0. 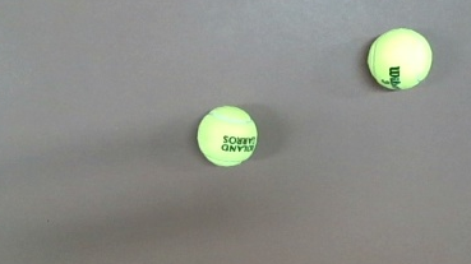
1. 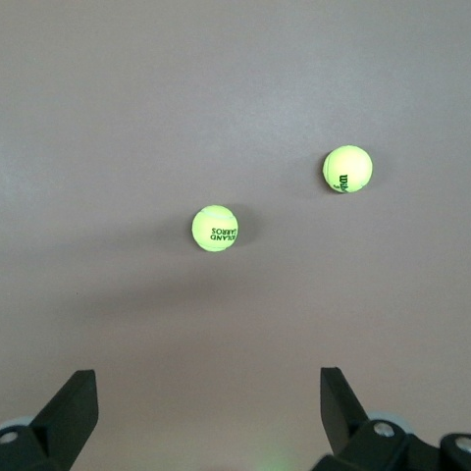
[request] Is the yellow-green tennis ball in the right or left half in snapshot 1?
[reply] Right.
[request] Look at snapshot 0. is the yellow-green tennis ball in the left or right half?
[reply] Right.
